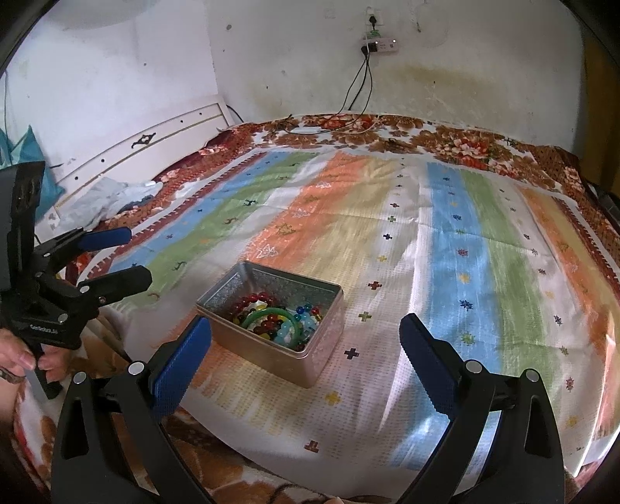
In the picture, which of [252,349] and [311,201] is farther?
[311,201]

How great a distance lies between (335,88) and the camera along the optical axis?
98.1 cm

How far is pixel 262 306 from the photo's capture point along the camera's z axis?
31.8 cm

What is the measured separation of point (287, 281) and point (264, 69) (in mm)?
1310

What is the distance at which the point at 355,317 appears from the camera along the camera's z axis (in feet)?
0.959

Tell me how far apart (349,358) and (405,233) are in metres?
0.262

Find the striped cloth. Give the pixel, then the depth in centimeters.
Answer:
(446,240), 38.4 centimeters

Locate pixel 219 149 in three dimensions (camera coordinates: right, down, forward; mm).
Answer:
(-436, -508, 1026)

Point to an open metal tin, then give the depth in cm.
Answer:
(248, 345), 22.1 cm

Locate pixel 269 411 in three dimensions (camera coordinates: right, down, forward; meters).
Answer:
(-0.040, 0.160, 0.202)

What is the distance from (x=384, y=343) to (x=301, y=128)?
110.5 centimetres

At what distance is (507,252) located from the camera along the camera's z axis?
0.340 meters

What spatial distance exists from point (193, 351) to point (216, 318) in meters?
0.149

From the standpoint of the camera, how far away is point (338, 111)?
1.063 metres

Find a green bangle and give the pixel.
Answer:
(271, 316)

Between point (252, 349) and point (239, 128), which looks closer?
point (252, 349)

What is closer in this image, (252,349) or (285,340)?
(252,349)

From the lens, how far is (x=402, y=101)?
90.1 centimetres

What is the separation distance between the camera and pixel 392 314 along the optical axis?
0.930 feet

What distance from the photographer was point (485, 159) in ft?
2.246

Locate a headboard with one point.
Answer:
[136, 151]
